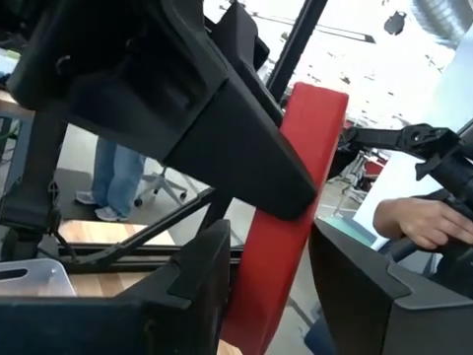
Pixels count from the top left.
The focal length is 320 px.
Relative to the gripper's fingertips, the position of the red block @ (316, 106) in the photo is higher.
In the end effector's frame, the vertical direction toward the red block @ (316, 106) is up.
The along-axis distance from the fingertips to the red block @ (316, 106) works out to 1.1 centimetres.
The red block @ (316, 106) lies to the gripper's right.
